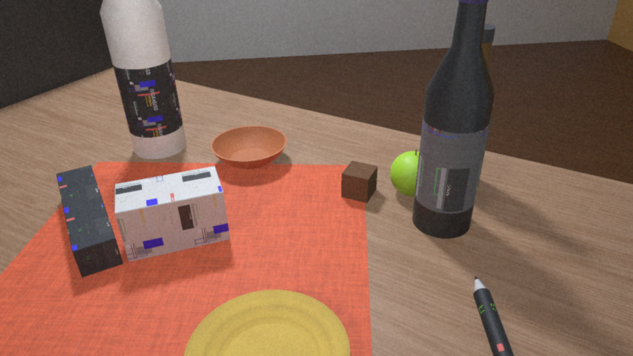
[INFO] pixel (481, 135) depth estimate (cm): 54.8
[INFO] the box at (171, 212) distance to camera (cm): 57.6
[INFO] sensor-to-bowl at (249, 146) distance (cm): 82.6
[INFO] pixel (16, 11) distance from lens (cm): 97.6
[INFO] viewer distance to the cube at (359, 181) (cm): 67.5
[INFO] d(the box at (171, 212), the cube at (359, 181)) (cm): 25.5
